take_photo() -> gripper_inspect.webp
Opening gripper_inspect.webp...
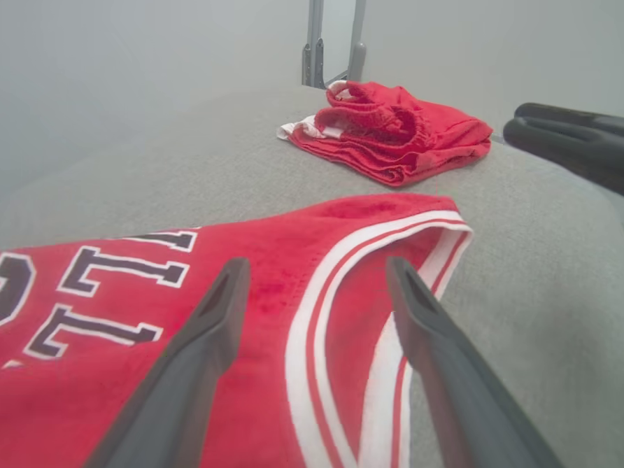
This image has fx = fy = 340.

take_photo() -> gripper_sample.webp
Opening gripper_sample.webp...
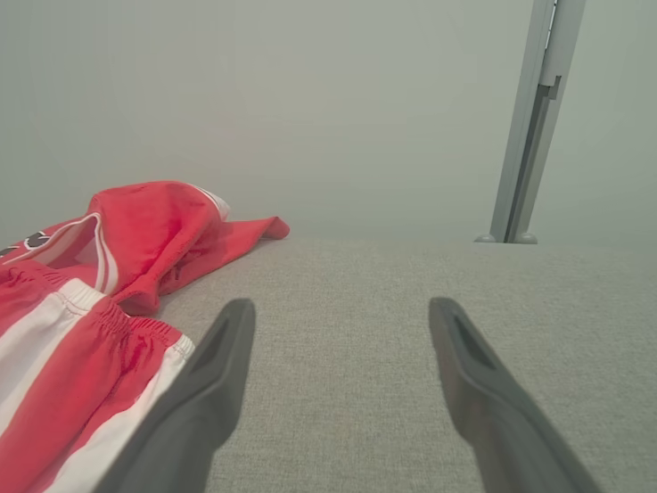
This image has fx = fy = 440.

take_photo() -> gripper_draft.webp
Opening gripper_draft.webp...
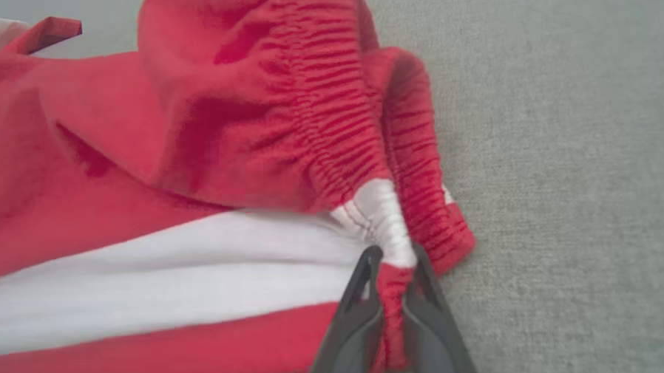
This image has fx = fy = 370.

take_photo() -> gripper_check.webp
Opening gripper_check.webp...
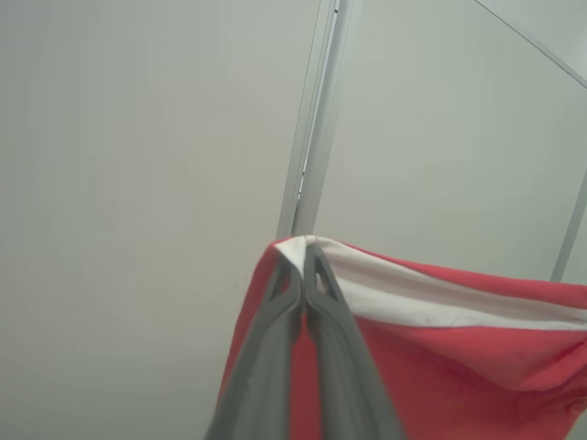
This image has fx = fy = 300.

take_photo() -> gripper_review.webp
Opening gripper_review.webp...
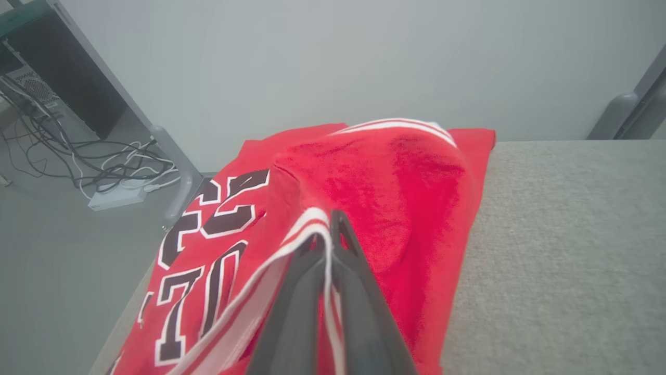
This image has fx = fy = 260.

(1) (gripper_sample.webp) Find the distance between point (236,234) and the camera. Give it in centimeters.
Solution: 43.8
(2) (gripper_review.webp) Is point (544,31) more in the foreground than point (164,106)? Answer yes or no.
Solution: yes
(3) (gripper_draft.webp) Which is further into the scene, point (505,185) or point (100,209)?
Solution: point (100,209)
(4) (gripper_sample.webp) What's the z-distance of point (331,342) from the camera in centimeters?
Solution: 29.2
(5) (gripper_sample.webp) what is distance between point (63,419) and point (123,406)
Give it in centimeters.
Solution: 2.8
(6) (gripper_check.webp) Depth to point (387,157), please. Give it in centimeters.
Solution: 57.7
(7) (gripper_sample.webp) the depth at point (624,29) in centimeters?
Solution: 60.9
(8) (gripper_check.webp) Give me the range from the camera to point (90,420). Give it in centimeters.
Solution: 45.9
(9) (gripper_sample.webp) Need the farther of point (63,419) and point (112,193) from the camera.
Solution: point (112,193)
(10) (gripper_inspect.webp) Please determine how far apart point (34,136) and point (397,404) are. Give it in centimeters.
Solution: 63.5
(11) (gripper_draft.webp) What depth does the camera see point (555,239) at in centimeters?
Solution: 8.5
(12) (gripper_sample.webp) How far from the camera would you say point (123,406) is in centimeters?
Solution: 22.6
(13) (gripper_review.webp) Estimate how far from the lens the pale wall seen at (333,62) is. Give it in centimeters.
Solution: 43.6
